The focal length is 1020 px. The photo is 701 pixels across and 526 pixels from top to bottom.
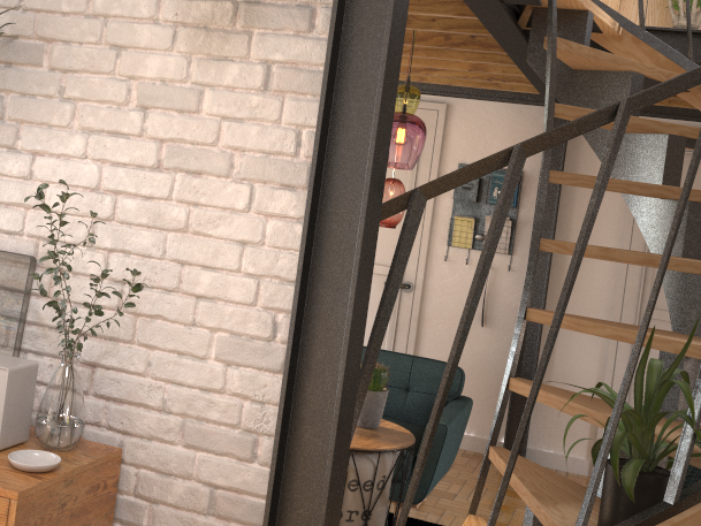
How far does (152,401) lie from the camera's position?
2.45 m

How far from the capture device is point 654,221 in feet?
11.9

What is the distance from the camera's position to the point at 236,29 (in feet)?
7.76

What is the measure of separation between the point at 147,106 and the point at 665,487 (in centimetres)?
157

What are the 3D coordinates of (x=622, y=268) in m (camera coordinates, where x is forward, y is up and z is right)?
(6.71, -0.03, 1.74)

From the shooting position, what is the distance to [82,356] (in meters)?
2.50

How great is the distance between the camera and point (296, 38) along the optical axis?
7.63ft

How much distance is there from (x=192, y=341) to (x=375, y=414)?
88.2 inches

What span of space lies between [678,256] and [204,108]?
1.82 metres

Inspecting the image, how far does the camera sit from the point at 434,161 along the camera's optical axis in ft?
23.0

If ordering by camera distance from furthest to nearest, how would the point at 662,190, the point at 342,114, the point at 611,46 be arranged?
the point at 611,46 > the point at 662,190 > the point at 342,114

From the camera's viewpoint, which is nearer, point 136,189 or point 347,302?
point 347,302

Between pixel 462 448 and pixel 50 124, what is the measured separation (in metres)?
5.04

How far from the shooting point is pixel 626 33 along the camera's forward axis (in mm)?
4338

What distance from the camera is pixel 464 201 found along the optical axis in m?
6.99

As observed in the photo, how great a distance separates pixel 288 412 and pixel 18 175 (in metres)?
0.93

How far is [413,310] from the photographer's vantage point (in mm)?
7093

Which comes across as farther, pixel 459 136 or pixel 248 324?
pixel 459 136

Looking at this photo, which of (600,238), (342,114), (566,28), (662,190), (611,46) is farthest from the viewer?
(600,238)

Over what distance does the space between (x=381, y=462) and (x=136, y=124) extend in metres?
2.26

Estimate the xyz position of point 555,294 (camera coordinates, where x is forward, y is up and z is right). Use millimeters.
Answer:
(6858, -198, 1346)

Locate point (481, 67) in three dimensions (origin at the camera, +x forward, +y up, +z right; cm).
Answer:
(563, 108, 73)

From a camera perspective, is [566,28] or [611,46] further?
[611,46]
